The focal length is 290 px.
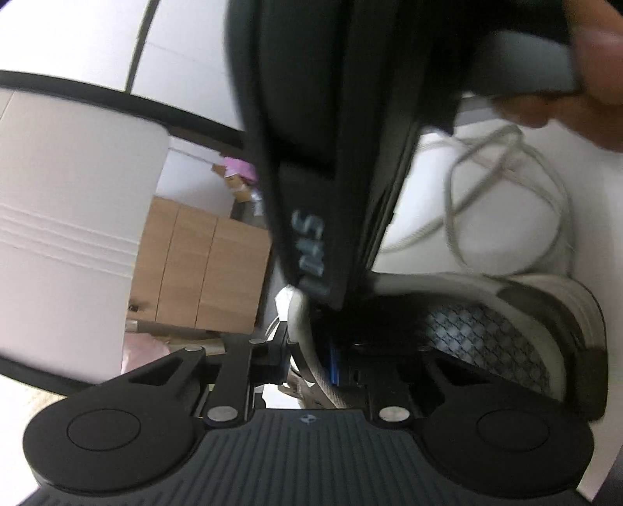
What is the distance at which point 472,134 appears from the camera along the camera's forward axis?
182mm

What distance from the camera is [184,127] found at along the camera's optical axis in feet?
0.881

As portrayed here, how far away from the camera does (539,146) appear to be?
0.450ft

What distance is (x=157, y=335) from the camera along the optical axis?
1.017 metres

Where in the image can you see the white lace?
[449,188]

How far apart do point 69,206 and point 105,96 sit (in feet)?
0.398

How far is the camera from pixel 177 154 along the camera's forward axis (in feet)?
4.023

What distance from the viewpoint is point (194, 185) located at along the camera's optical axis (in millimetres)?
1285

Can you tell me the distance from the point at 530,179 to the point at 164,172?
137.6cm

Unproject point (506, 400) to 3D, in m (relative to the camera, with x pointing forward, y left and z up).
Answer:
(0.056, -0.052, -0.037)

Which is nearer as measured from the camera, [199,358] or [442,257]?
[199,358]

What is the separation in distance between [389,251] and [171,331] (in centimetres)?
107.2

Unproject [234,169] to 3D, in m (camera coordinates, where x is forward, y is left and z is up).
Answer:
(1.038, 0.279, 0.340)

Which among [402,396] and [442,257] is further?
[442,257]

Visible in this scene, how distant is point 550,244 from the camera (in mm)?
128

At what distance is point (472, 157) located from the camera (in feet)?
0.594

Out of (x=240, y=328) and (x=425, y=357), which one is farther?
(x=240, y=328)

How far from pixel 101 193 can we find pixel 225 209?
1.177 meters
